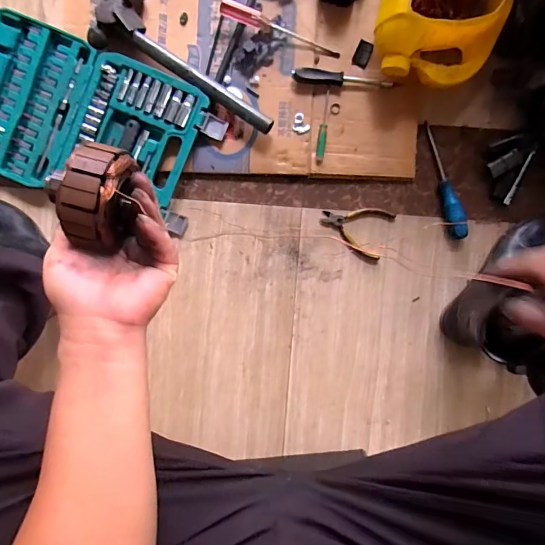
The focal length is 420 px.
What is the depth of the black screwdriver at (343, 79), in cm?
66.3
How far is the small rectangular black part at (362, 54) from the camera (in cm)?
66.6
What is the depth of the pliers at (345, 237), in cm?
68.8
